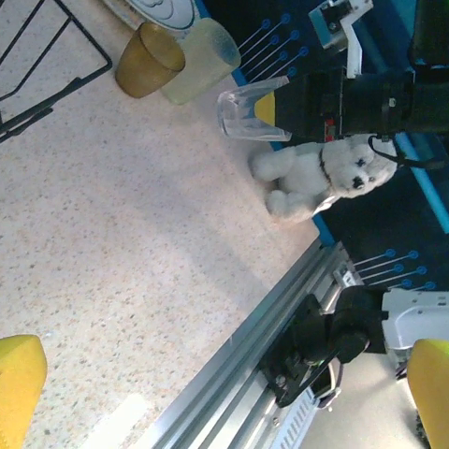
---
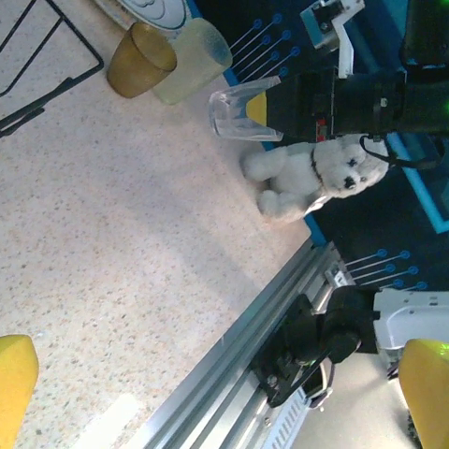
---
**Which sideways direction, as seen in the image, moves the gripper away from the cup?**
right

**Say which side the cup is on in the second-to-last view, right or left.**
left

